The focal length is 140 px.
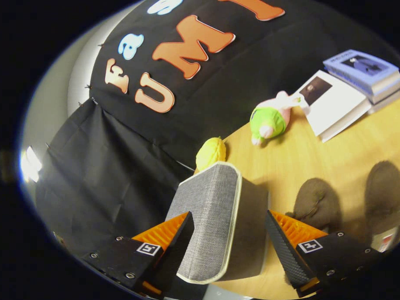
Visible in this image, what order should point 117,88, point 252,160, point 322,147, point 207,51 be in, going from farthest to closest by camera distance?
point 117,88 > point 207,51 > point 252,160 > point 322,147

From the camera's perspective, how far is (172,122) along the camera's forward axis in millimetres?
990

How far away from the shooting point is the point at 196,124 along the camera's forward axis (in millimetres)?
924

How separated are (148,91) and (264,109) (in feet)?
2.536

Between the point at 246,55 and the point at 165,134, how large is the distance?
0.867m

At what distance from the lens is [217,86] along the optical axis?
0.655m

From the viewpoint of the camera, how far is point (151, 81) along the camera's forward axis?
757 mm

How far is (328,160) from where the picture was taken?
0.708ft

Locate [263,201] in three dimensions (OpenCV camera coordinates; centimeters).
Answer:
(13.9, 13.7, 28.1)

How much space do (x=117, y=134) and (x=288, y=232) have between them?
51.96 inches

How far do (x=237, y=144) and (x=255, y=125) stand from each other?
0.881ft

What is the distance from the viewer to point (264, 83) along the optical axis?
0.546m

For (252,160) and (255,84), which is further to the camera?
(255,84)

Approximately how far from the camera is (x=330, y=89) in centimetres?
22.9

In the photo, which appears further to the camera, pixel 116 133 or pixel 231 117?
pixel 116 133

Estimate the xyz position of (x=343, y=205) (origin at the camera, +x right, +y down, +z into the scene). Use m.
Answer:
(0.236, 0.110, 0.129)

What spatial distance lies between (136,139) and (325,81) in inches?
49.65

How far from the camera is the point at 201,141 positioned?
103.6cm

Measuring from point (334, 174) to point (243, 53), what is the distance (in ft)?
2.035

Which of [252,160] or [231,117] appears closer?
[252,160]

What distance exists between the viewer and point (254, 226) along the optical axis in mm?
230

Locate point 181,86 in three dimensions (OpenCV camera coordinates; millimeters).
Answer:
(-115, -402, 720)

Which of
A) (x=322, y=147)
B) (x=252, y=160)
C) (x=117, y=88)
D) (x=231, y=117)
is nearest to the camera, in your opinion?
(x=322, y=147)
